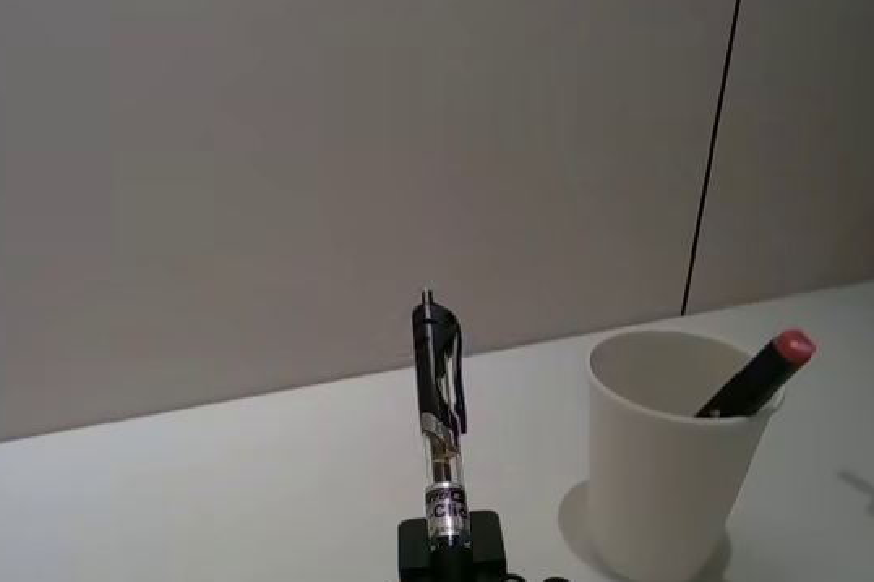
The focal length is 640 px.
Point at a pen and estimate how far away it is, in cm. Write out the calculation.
Location: (775, 363)
Edge pixels: (720, 417), (806, 335)
Apparent size = √((806 - 720)² + (417 - 335)²) = 119 px
Physical size ≈ 4.9 cm
Depth = focal length × physical size / apparent size = 640 × 4.9 / 119 = 26.4 cm
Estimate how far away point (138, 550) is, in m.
0.338
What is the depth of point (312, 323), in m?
0.485
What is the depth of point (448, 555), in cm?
16.1
